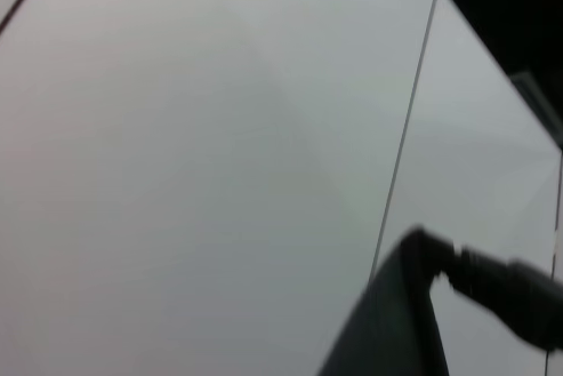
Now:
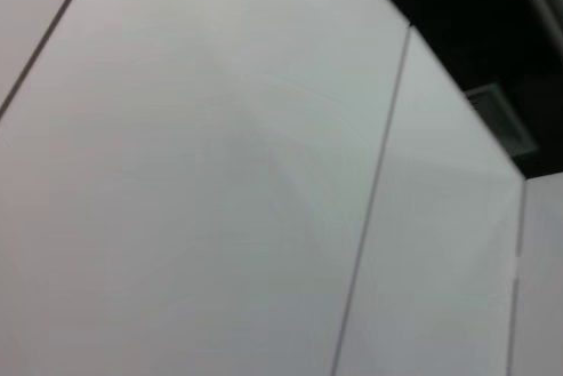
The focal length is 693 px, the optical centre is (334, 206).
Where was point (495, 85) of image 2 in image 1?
[528, 73]
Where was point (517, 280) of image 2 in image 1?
[555, 256]
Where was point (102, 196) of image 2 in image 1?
[105, 135]
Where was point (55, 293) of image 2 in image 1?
[53, 235]
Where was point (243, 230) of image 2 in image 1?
[260, 182]
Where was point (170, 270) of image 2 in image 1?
[180, 219]
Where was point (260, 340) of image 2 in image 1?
[279, 299]
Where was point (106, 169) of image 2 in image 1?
[110, 108]
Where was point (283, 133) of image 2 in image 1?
[303, 84]
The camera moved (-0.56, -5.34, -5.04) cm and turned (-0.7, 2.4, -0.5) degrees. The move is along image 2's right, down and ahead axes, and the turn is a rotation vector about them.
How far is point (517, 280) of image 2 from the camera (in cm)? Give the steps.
Match in image 1: (555, 256)
Lens distortion: small
Corrected for the turn = (555, 256) rotated by (0.7, -2.4, 0.5) degrees = (523, 249)
Parallax in y = 249 - 280 = -31 px
Pixels from centre = 249 - 206 = 43 px
Depth = (focal length × move down - pixels from centre × move ahead) / parallax = (693 × (-5.34) - 43 × (-5.04)) / (-31) = (-3700.62 - (-216.72)) / (-31) = -3483.9 / (-31) = 112.4 cm
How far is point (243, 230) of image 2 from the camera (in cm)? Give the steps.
Match in image 1: (260, 182)
Lens distortion: small
Corrected for the turn = (260, 182) rotated by (0.7, -2.4, 0.5) degrees = (231, 173)
Parallax in y = 173 - 230 = -57 px
Pixels from centre = 173 - 206 = -33 px
Depth = (focal length × move down - pixels from centre × move ahead) / parallax = (693 × (-5.34) - (-33) × (-5.04)) / (-57) = (-3700.62 - 166.32) / (-57) = -3866.94 / (-57) = 67.8 cm
